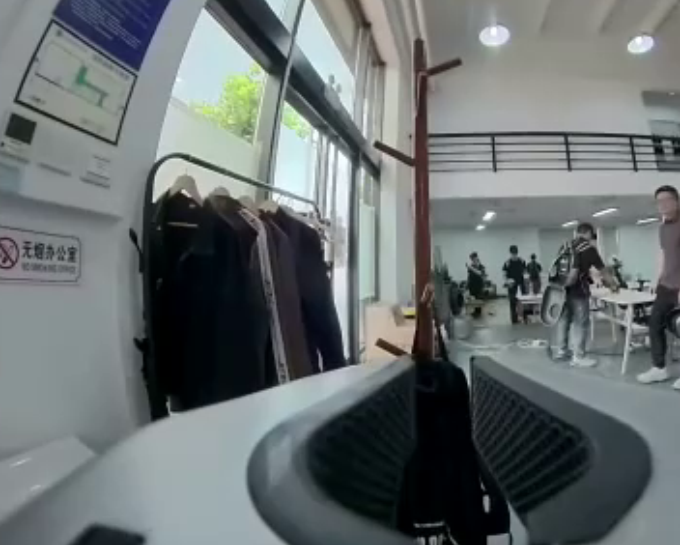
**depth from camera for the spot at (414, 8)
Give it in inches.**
118.1 in from the camera.

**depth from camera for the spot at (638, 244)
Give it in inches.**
143.0 in from the camera.

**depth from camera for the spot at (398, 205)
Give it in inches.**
167.1 in from the camera.

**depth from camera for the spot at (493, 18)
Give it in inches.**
136.7 in from the camera.

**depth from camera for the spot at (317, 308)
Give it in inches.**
47.6 in from the camera.

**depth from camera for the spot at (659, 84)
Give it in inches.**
104.4 in from the camera.

